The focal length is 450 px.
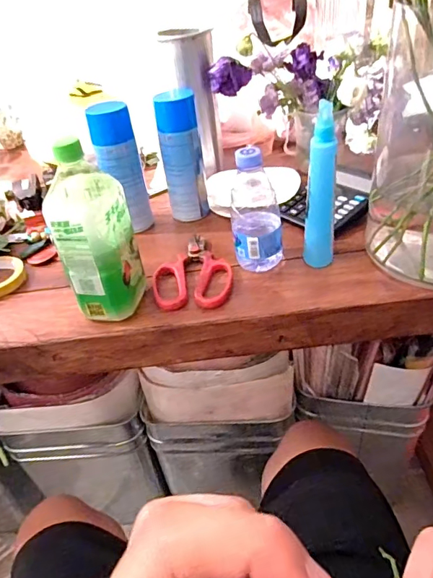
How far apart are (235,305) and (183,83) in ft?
1.408

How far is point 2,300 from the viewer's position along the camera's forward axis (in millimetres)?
629

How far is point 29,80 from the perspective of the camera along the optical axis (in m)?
1.080

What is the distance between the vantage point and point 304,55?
745mm

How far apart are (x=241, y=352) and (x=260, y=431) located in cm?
34.9

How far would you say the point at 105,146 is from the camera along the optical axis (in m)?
0.655

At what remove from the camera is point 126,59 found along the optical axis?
1085mm

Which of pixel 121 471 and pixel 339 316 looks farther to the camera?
pixel 121 471

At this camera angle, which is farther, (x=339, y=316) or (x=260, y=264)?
(x=260, y=264)

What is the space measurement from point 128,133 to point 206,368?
0.391 metres

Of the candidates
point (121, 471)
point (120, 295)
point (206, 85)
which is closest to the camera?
point (120, 295)

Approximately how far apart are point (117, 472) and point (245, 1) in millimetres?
1169

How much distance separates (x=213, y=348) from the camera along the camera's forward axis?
0.577 meters

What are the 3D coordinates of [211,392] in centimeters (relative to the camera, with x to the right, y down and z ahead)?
(-0.9, 18.0, 77.6)

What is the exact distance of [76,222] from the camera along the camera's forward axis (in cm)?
47.5

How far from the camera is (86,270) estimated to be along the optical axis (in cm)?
51.2

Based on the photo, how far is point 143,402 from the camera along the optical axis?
0.865 metres

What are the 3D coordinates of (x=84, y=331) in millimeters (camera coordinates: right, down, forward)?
(-165, 53, 555)

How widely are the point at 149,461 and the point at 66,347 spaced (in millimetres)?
536

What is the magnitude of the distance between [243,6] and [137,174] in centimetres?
59.0

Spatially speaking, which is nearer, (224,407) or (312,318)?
(312,318)

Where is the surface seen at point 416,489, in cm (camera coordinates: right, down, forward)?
(48.7, 48.9, 108.8)

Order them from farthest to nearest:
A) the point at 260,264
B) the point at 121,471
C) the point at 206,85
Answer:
the point at 121,471 → the point at 206,85 → the point at 260,264
